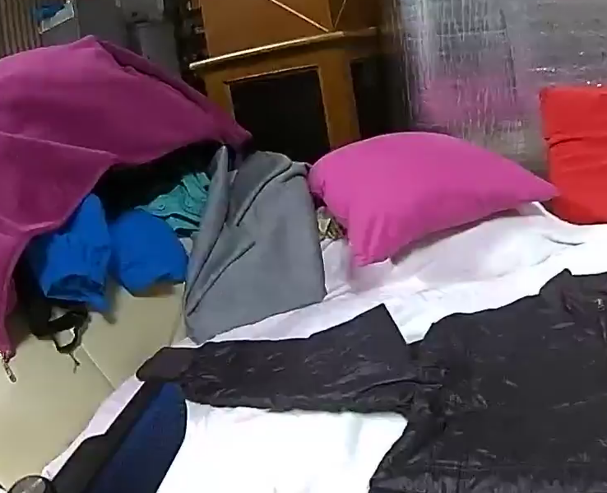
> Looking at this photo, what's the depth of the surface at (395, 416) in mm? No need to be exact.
Approx. 556 mm.
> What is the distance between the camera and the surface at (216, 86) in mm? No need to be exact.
Approx. 1293 mm.
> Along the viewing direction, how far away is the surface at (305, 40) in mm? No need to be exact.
Approx. 1108 mm.
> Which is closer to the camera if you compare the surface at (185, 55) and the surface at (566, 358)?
The surface at (566, 358).
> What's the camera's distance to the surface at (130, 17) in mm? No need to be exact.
Approx. 4386 mm.
